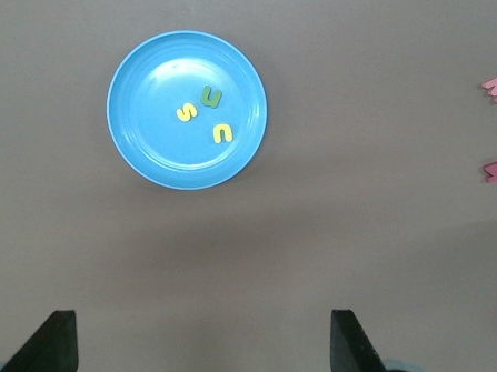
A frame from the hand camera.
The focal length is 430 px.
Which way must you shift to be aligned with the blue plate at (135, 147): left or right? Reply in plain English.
Left, judging by the image.
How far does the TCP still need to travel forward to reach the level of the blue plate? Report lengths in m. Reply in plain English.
It's 0.388 meters.
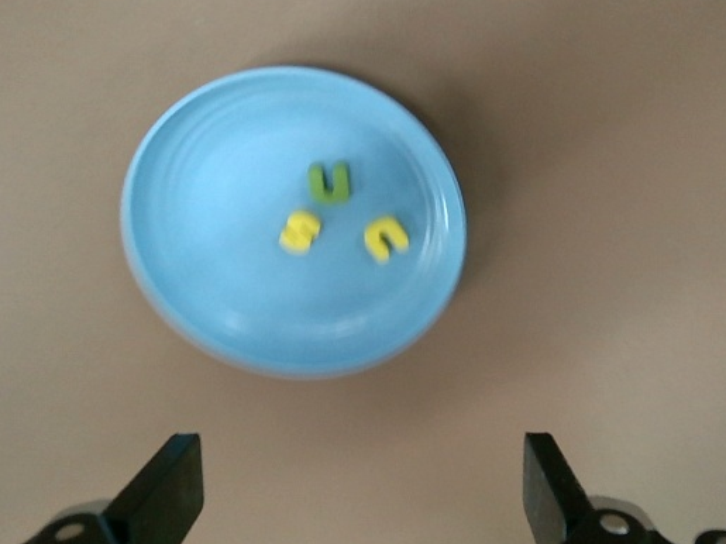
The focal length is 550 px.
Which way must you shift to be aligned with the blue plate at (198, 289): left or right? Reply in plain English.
Left, judging by the image.
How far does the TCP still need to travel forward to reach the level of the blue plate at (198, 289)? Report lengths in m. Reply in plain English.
It's 0.180 meters.
